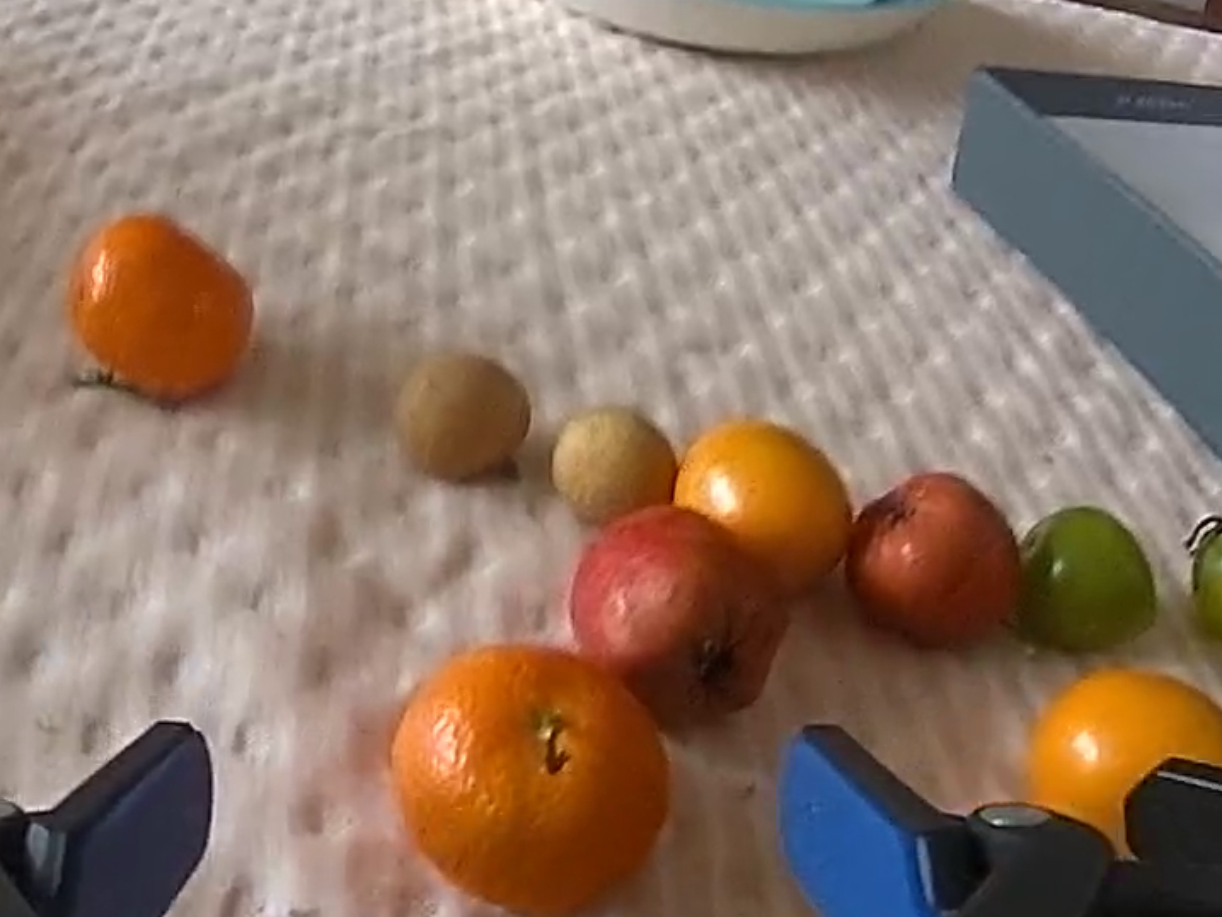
Across, is the tangerine at pixel (x=525, y=764) bigger than 2 cm?
yes
Estimate how far from the lens the tangerine at pixel (x=525, y=764) is. I need it in centimetres. Reply in plain English.
From the viewpoint of this photo, the tangerine at pixel (x=525, y=764) is 16.4 cm away.
